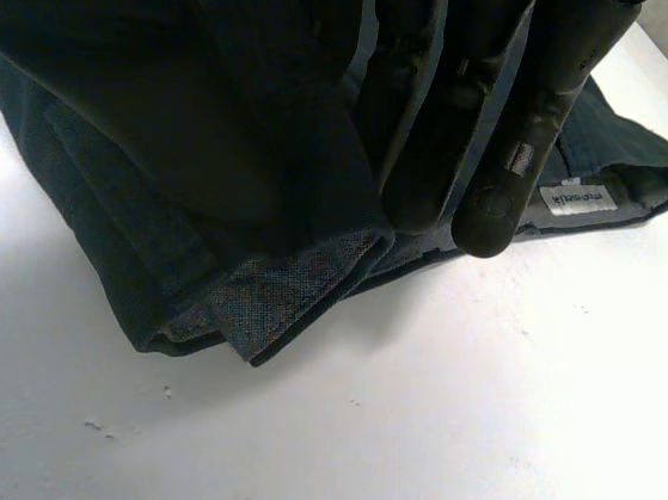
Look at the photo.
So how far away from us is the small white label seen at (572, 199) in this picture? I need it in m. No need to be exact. 0.26 m.
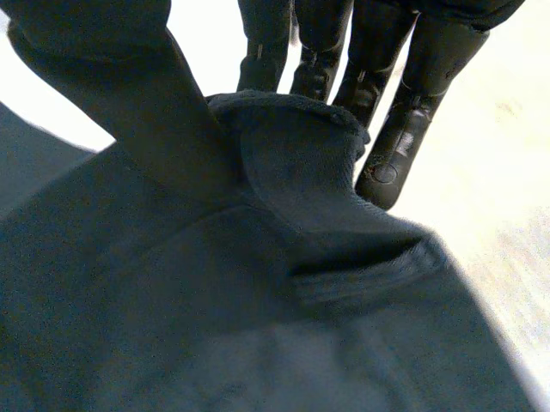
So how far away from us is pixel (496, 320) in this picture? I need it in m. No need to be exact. 0.57 m.
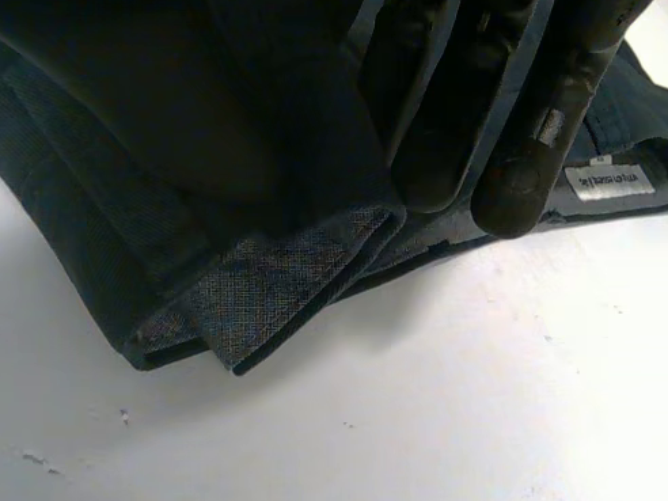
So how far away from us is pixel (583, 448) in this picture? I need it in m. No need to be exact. 0.18 m.
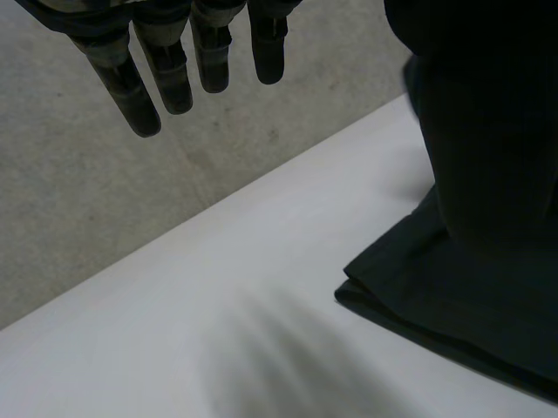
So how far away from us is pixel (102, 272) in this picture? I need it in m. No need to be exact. 0.67 m.
